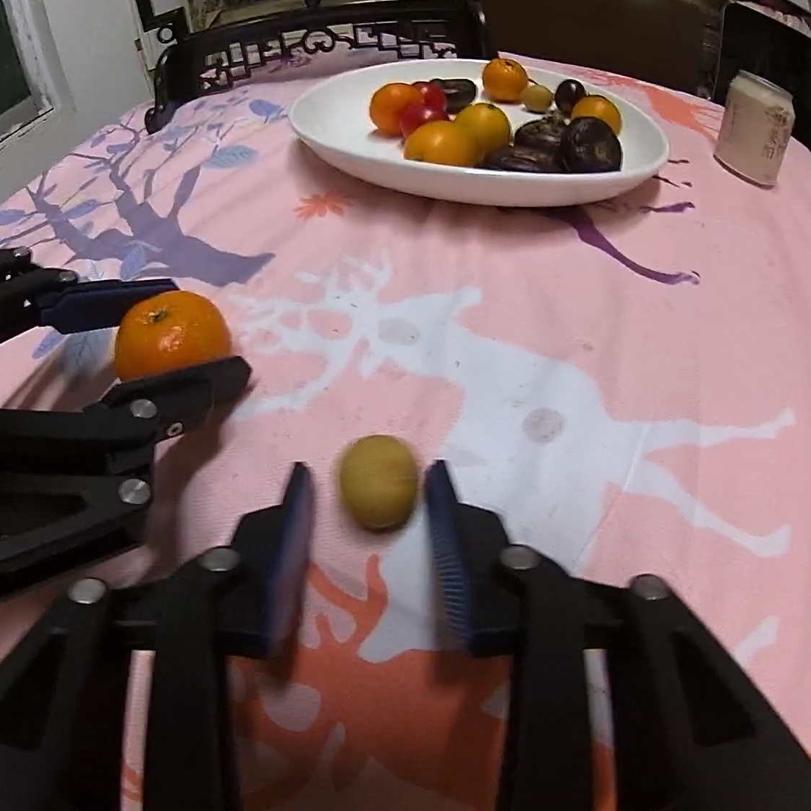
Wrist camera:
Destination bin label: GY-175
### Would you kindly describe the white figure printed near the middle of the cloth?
It is a white silhouette of a deer with branching antlers.

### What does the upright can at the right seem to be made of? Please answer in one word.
Metal

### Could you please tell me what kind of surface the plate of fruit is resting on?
A table with a pink tablecloth

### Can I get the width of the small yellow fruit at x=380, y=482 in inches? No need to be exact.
1 inch

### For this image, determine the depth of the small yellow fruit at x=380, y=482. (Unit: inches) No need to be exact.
4 inches

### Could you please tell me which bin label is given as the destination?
The destination bin label is GY-175.

